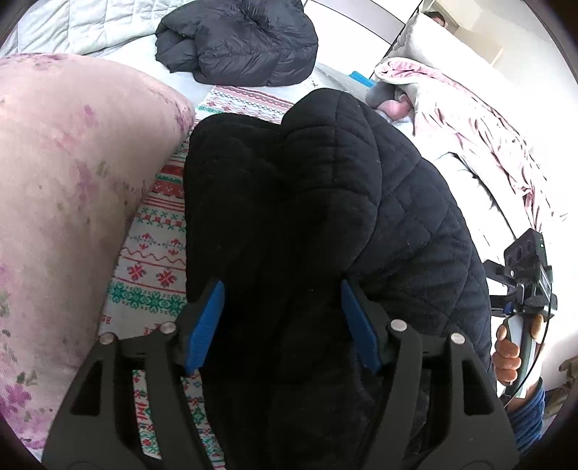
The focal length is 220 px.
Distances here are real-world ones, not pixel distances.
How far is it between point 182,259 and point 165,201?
0.06 m

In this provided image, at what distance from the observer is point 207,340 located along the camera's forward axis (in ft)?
0.26

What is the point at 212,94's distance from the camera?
33.3 cm

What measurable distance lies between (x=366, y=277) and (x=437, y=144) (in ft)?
1.51

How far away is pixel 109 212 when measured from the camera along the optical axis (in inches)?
4.06

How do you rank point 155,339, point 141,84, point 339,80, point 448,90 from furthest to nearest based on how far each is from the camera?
point 339,80 → point 448,90 → point 141,84 → point 155,339

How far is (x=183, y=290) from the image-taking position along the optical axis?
0.16 meters

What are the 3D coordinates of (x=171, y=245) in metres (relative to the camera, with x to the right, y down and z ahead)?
(-0.093, 0.014, 0.174)

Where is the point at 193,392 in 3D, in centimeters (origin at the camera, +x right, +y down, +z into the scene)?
(-6.1, 11.3, 11.6)

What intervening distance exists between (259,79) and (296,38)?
0.14 m

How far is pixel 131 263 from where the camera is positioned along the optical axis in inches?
5.88

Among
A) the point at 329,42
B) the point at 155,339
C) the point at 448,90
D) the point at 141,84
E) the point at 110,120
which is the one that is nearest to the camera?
the point at 155,339

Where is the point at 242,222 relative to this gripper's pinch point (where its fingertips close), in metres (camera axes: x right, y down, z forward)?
(-0.023, -0.039, 0.005)

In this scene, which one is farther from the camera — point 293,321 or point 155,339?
point 293,321

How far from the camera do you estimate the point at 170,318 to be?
142 mm

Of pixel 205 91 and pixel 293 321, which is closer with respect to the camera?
pixel 293 321

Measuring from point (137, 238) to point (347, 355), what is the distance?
6.99 inches

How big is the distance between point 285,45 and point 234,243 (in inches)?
18.17

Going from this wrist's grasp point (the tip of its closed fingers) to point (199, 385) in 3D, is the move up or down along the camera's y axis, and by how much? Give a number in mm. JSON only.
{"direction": "down", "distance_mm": 75}

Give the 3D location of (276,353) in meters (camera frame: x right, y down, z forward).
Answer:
(-0.002, 0.062, 0.100)

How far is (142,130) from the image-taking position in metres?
0.12

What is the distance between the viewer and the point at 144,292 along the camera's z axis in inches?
5.63

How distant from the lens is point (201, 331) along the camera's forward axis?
0.247 feet

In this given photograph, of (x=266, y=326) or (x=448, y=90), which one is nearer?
(x=266, y=326)

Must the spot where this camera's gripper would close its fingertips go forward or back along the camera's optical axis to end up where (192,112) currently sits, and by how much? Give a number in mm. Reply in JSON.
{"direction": "forward", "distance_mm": 82}

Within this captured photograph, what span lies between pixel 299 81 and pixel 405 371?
60.9 cm

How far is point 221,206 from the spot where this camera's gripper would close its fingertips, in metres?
0.06
